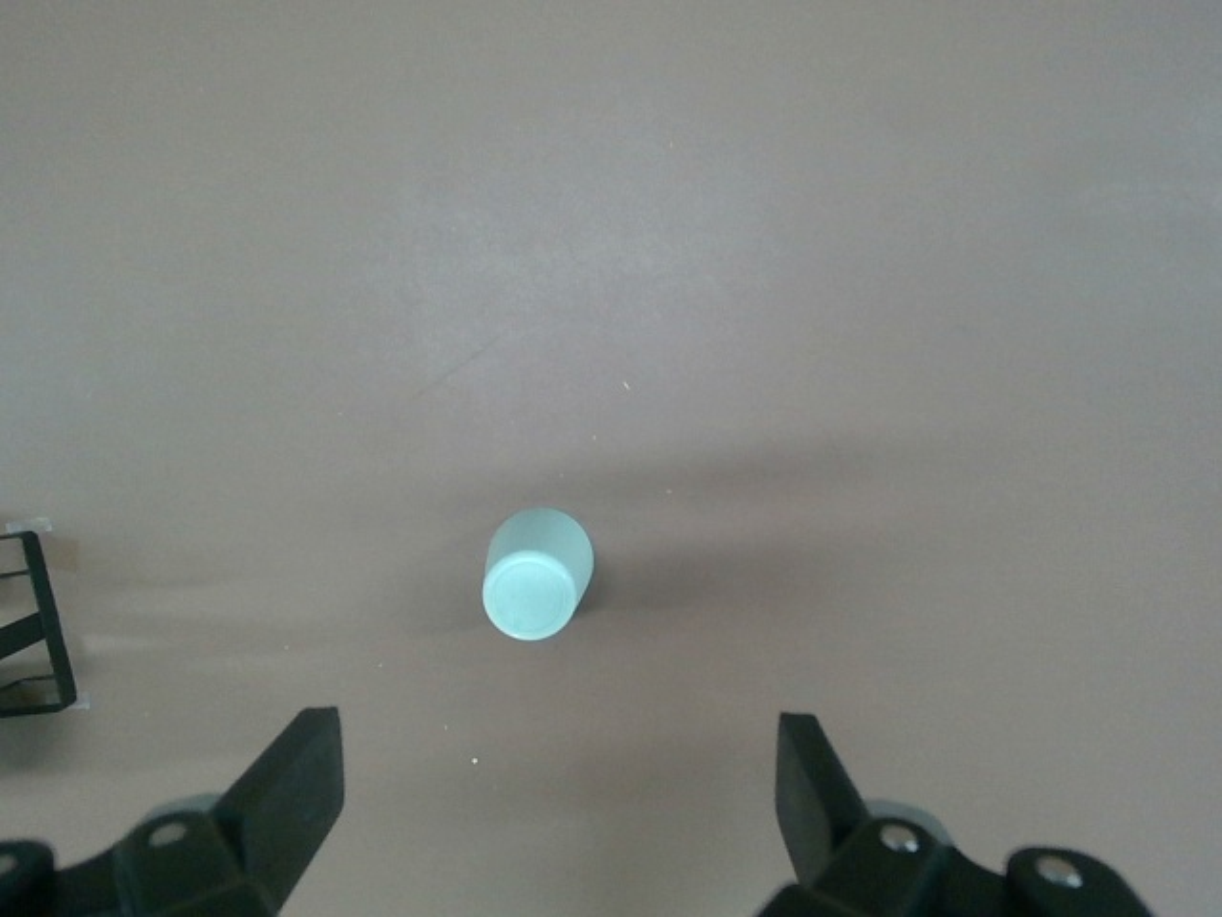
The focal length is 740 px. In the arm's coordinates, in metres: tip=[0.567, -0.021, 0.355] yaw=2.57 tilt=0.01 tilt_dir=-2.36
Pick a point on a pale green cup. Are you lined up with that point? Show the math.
Pale green cup: pixel (537, 575)
Where the gripper would land: (594, 491)
Error right in the picture: about -0.032 m
Error up in the picture: about -0.037 m
Picture right, in the arm's axes = (cos(yaw), sin(yaw)) = (cos(2.57), sin(2.57)) = (-0.841, 0.541)
Picture up, in the arm's axes = (-sin(yaw), cos(yaw)) = (-0.541, -0.841)
Move = error right * picture right + error up * picture up = -0.032 * (-0.841, 0.541) + (-0.037) * (-0.541, -0.841) = (0.047, 0.014) m
Target = tip + move = (0.567, -0.021) + (0.047, 0.014) = (0.614, -0.007) m
Length of the move = sqrt(0.047^2 + 0.014^2) = 0.049 m
Lined up (within 0.02 m)? 0.049 >= 0.02, so no
